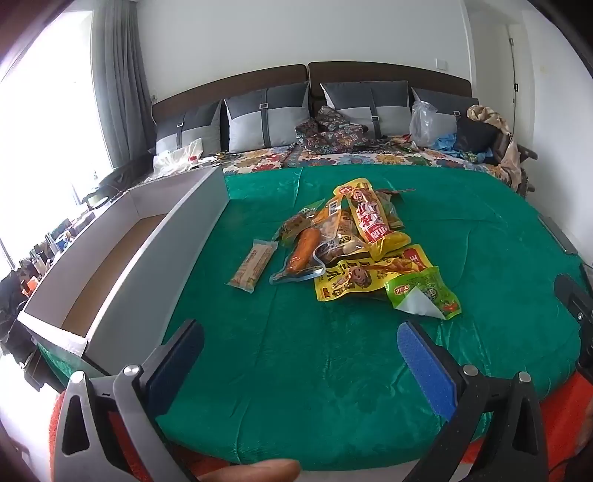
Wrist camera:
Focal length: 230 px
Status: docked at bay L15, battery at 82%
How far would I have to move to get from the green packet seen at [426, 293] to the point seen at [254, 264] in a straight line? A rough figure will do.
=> 23 cm
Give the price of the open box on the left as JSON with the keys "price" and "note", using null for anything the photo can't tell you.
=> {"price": null, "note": "The photo can't show what the box cost."}
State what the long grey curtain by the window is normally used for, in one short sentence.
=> It is normally used to block light and give privacy at a window.
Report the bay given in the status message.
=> Bay L15
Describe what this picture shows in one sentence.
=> Two gripper arms reach over a green-covered table holding a pile of packaged snacks and an open white box, with a row of grey cushions against a dark headboard behind.
